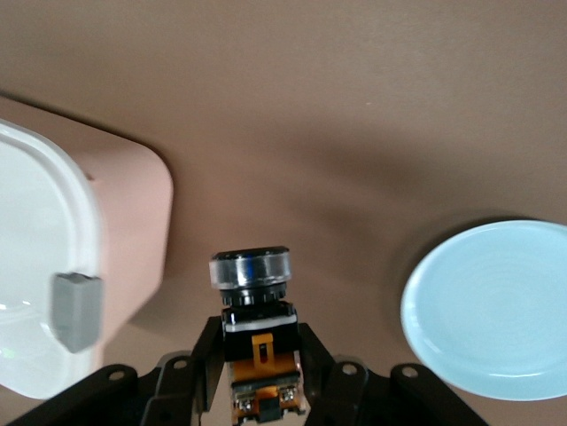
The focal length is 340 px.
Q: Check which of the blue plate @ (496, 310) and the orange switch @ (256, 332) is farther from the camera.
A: blue plate
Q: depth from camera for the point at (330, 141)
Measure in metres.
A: 0.318
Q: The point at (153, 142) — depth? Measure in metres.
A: 0.367
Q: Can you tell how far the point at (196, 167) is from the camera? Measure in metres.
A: 0.364
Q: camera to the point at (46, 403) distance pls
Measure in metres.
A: 0.098
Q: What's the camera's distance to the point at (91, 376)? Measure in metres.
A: 0.109
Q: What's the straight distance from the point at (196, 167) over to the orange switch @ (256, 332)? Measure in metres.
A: 0.262
